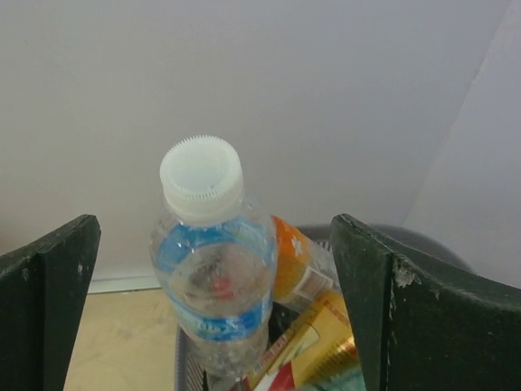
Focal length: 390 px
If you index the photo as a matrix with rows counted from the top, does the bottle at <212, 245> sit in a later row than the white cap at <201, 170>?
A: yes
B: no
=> A
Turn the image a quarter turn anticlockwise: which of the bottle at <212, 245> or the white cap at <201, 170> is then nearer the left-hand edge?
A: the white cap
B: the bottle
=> A
